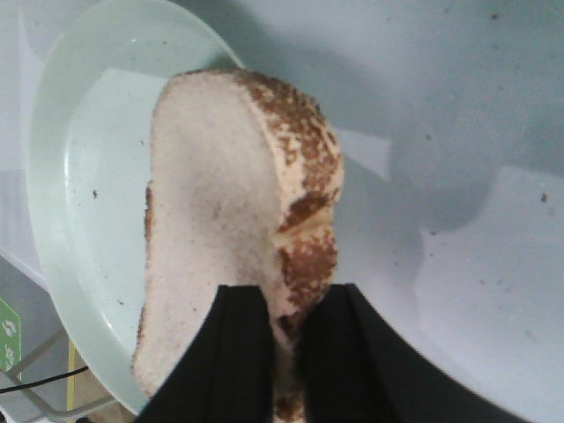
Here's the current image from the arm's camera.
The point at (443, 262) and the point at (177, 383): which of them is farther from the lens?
the point at (443, 262)

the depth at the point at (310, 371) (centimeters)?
approx. 9.0 centimetres

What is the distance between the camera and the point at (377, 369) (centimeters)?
approx. 8.1 centimetres

